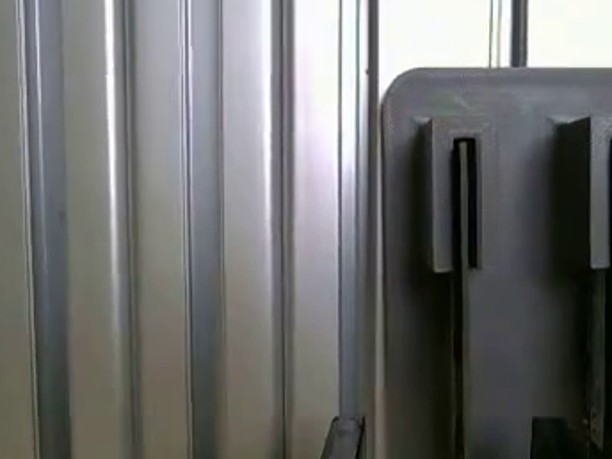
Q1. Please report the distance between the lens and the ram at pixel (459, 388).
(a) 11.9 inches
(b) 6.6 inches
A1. b

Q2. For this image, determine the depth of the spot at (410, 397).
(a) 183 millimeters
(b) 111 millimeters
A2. a

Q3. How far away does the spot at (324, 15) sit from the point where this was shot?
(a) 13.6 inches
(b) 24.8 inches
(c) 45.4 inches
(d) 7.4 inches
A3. d

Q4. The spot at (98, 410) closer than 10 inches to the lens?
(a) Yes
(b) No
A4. a

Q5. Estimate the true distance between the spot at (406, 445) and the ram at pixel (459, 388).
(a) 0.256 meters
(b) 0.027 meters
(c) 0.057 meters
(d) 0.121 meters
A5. b

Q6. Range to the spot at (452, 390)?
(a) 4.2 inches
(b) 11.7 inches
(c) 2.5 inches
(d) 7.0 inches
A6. d

